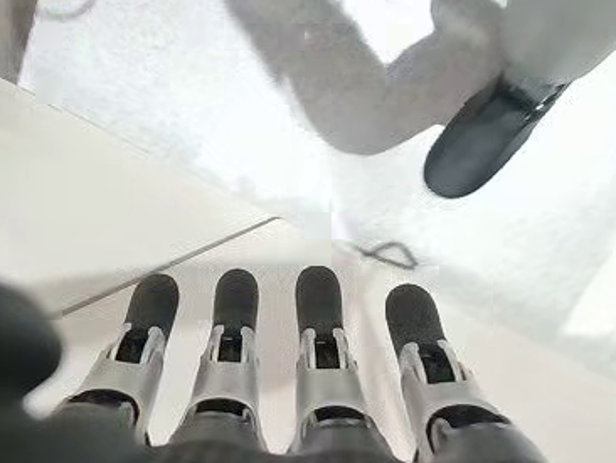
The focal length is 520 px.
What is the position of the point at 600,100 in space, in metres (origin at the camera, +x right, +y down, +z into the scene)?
(0.256, -0.115, 0.526)

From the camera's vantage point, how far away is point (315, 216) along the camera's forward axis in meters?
0.567

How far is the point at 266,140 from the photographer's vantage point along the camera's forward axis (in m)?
0.571

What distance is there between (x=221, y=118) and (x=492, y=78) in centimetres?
26.7

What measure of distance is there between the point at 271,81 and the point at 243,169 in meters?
0.095

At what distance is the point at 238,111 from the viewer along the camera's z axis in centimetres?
57.5

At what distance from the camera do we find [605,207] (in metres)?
0.534

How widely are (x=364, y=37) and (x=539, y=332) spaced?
332 mm

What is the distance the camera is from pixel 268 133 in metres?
0.570

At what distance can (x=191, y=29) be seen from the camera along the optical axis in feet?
1.893

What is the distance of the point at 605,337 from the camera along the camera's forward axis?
1.736 ft

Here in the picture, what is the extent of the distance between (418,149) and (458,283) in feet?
0.459

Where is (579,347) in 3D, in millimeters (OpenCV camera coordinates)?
(249, 110, 532)

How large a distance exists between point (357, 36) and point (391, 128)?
3.83 inches

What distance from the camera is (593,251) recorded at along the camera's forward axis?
1.759 feet

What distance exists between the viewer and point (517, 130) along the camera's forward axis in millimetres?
503

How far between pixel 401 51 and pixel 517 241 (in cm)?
21.6

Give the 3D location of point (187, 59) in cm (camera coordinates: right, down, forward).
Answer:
(-13.3, -18.8, 57.9)
